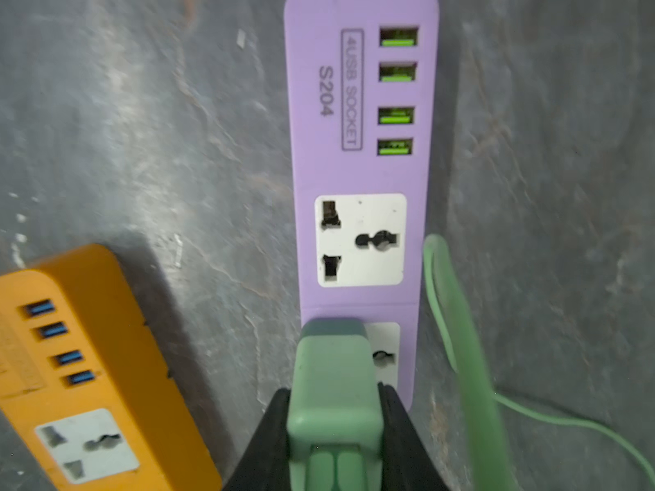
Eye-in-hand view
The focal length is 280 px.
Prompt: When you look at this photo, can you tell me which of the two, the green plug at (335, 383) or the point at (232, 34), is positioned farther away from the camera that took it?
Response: point at (232, 34)

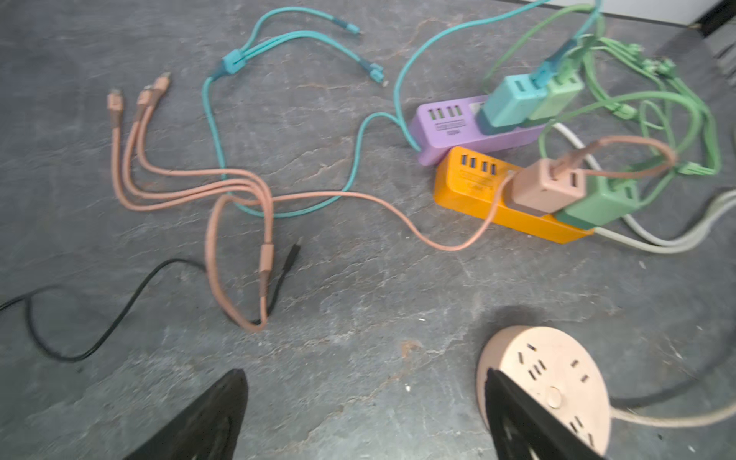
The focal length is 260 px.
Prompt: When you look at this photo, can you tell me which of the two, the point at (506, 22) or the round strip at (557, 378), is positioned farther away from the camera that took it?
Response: point at (506, 22)

